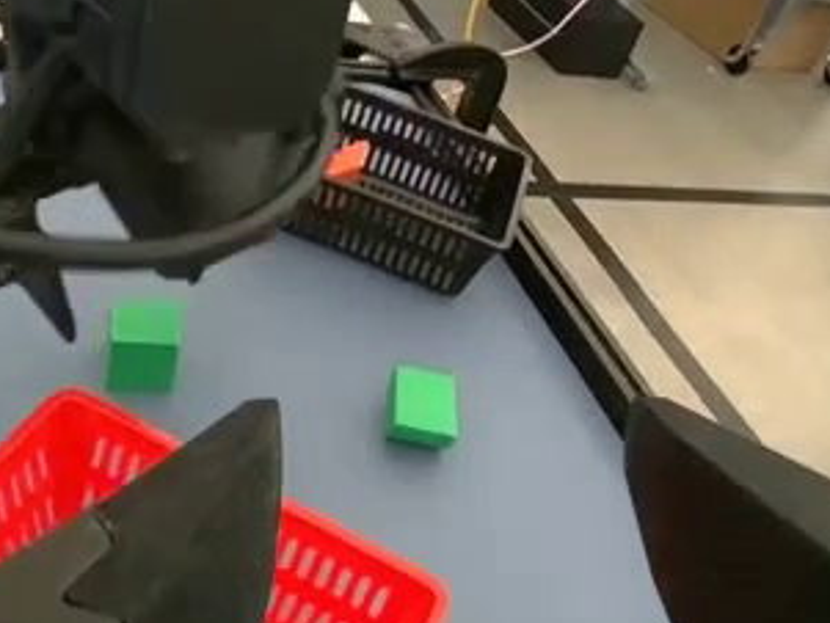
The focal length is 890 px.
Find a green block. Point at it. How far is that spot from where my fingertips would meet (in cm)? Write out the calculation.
Where the fingertips would meet: at (452, 432), depth ≈ 10.9 cm
Green block: at (423, 387), depth ≈ 40.9 cm
Ahead = object depth - fingertip depth = 40.9 - 10.9 = 30.0 cm
Right of the fingertips ≈ 1.6 cm
Down from the fingertips ≈ 3.0 cm
Straight-line distance = sqrt(ahead^2 + right^2 + down^2) = sqrt(30.0^2 + 1.6^2 + 3.0^2) = 30.2 cm
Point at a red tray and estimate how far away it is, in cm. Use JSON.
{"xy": [354, 616], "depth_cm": 30.6}
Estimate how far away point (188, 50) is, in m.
0.197
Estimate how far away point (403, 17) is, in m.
2.842
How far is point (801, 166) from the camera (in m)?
2.868
